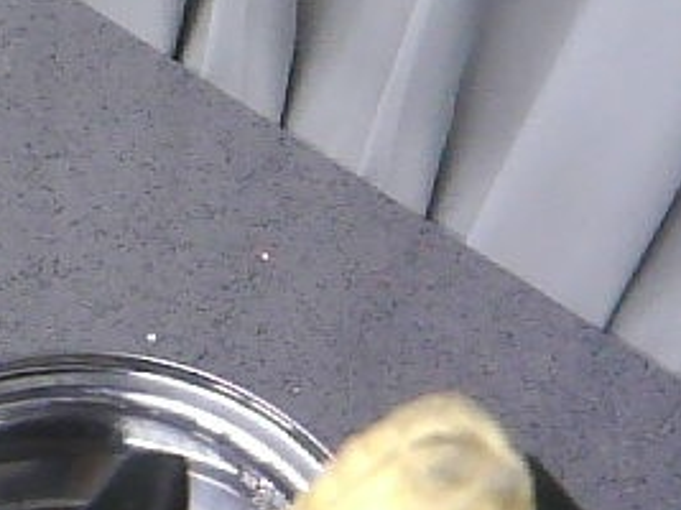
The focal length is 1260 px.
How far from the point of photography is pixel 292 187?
0.785m

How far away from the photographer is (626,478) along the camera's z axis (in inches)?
26.81

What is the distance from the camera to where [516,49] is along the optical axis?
0.710 meters

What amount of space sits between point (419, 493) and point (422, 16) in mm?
616

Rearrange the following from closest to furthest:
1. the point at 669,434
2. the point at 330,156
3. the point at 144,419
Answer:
the point at 144,419 < the point at 669,434 < the point at 330,156

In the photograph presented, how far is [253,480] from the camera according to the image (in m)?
0.501

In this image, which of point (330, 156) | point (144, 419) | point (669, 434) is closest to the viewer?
point (144, 419)

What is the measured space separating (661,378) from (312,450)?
0.317 metres

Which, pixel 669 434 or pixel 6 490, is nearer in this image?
pixel 6 490

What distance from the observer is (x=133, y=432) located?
510 mm

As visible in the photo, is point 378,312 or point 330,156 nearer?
point 378,312

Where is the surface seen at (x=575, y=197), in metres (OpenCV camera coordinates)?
(0.133, -0.032, 0.712)

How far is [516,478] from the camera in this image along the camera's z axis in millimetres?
100

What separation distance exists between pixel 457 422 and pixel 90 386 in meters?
0.411

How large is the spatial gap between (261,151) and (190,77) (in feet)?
0.265

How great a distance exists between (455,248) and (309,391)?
15.3 centimetres

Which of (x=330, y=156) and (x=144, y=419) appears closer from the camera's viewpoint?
(x=144, y=419)

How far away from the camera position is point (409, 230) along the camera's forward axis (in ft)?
2.556

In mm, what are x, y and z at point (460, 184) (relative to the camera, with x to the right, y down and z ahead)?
(74, -43, 775)

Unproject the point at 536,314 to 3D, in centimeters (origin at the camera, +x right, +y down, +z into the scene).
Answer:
(11.7, 3.6, 75.2)

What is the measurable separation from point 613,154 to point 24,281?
0.326 metres

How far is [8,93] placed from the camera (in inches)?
31.25

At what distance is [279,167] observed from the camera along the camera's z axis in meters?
0.796
